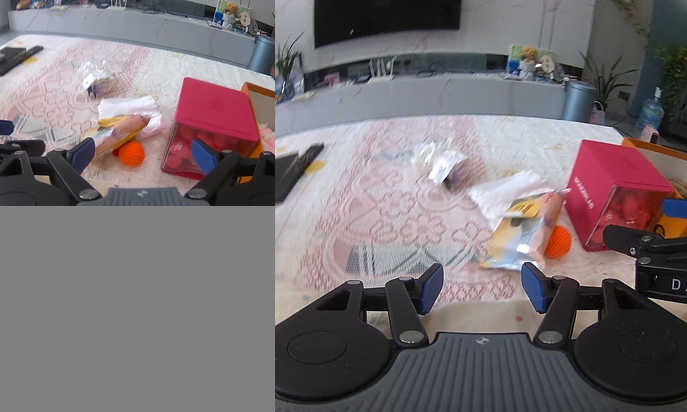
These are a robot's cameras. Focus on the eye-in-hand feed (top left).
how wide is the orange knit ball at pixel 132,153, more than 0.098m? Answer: No
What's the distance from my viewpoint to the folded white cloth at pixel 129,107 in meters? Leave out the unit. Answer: 0.366
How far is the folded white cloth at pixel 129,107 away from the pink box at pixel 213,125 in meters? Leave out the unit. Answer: 0.190
